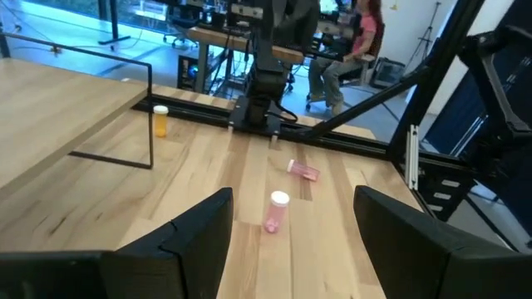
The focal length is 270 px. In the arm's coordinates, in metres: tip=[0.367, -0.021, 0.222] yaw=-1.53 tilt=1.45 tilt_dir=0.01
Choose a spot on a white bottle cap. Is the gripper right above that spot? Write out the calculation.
White bottle cap: at (279, 198)
Going straight down, the gripper lands: below the picture
Offset right in the picture ≈ 0.041 m
Offset up in the picture ≈ 0.218 m
Picture right, in the arm's axes = (cos(yaw), sin(yaw)) = (cos(-1.53), sin(-1.53)) = (0.041, -0.999)
Picture up, in the arm's axes = (-sin(yaw), cos(yaw)) = (0.999, 0.041)
Move = offset right * picture right + offset up * picture up = 0.041 * (0.041, -0.999) + 0.218 * (0.999, 0.041) = (0.219, -0.032) m
Goal = tip + move = (0.367, -0.021) + (0.219, -0.032) = (0.586, -0.053) m
Distance to move = sqrt(0.219^2 + (-0.032)^2) = 0.221 m
Lined up (within 0.02 m)? 0.221 >= 0.02, so no
